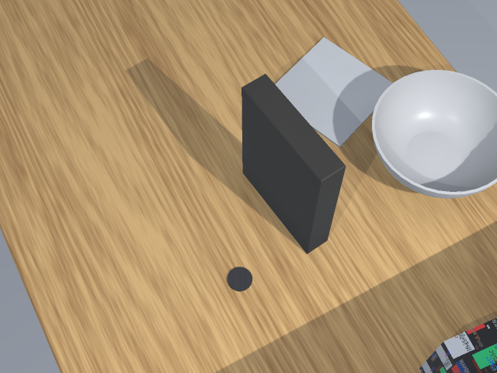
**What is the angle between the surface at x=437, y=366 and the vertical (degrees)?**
Roughly 0°

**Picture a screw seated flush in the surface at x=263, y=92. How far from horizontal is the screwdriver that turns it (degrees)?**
Roughly 90°

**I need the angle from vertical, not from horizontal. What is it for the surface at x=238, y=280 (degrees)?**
Roughly 90°

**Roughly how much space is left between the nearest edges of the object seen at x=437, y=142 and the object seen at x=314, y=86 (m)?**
Roughly 0.029 m

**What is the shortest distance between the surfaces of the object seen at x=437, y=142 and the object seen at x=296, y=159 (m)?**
Roughly 0.079 m

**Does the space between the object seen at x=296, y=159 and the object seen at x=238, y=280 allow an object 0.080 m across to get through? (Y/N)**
N

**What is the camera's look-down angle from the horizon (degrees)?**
Roughly 63°

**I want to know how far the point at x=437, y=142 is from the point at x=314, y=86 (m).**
Roughly 0.147 m

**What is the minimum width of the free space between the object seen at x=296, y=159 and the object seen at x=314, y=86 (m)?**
Roughly 0.067 m

